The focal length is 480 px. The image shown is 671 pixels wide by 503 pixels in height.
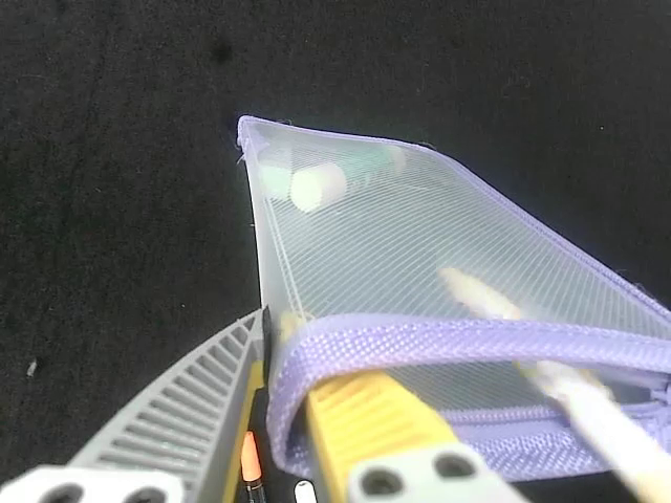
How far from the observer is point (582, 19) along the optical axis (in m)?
0.304

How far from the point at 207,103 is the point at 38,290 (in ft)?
0.452

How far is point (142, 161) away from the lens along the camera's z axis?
26.6cm

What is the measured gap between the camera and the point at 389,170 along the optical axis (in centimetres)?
26.7

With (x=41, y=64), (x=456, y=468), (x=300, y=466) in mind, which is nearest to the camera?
(x=456, y=468)

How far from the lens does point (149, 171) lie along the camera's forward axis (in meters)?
0.267

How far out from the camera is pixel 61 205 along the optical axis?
26.0 cm

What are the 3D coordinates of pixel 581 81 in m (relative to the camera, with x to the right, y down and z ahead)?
(0.165, -0.105, 0.306)

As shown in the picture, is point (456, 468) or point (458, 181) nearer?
point (456, 468)

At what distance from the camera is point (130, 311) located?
267mm

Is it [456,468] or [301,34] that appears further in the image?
[301,34]

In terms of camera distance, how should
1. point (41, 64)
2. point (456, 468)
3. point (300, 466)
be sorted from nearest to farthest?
point (456, 468)
point (300, 466)
point (41, 64)

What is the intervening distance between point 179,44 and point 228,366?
0.722ft

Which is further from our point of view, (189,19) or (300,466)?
(189,19)

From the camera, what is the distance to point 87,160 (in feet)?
0.858

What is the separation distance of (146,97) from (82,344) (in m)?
0.140

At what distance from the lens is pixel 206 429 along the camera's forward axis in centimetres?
8.9

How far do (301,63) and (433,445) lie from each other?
24.4cm

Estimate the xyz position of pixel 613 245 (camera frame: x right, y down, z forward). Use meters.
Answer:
(0.190, 0.000, 0.313)

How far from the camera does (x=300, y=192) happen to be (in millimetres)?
252

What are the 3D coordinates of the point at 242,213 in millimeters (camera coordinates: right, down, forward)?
(-47, -19, 276)

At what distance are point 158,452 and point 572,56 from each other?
1.080ft

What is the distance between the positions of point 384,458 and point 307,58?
247mm
